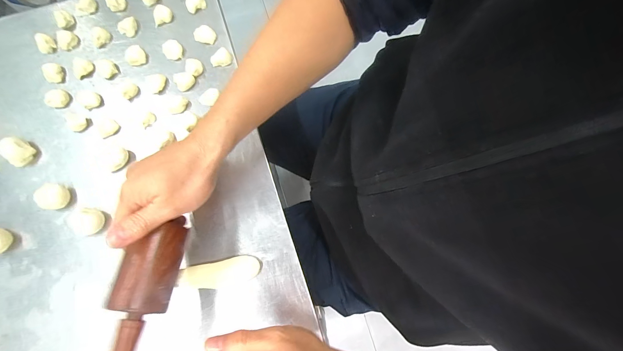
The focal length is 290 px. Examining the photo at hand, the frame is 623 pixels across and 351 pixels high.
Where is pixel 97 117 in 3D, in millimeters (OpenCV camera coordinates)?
(-313, -84, 422)

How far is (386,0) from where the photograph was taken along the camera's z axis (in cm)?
27.9

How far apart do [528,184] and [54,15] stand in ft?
2.085

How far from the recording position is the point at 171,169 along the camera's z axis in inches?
11.02

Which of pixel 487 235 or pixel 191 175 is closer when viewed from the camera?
pixel 487 235

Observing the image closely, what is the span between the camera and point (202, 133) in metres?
0.295

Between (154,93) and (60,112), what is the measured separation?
0.451ft

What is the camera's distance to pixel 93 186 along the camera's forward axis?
40.8 cm

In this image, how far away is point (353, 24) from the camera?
0.317 m

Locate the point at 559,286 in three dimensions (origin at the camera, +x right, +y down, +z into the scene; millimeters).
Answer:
(138, 62, 160)

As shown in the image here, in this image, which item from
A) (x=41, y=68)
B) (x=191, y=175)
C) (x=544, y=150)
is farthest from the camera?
(x=41, y=68)

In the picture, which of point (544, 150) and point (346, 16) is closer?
point (544, 150)

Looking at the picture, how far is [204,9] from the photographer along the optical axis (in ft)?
1.495

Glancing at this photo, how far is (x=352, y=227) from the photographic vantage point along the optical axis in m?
0.382

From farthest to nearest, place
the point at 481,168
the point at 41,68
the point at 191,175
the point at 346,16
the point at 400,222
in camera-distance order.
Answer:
1. the point at 41,68
2. the point at 346,16
3. the point at 191,175
4. the point at 400,222
5. the point at 481,168

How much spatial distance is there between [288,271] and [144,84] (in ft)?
1.126

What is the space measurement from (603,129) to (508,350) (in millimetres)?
171

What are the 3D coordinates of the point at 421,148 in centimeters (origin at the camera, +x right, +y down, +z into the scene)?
(7.9, -1.9, 20.8)

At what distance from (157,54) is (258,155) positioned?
22.8 centimetres

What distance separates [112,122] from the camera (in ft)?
1.380

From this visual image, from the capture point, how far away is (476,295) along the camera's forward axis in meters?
0.213

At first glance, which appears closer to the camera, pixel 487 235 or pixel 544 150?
pixel 544 150

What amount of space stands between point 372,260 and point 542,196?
230mm
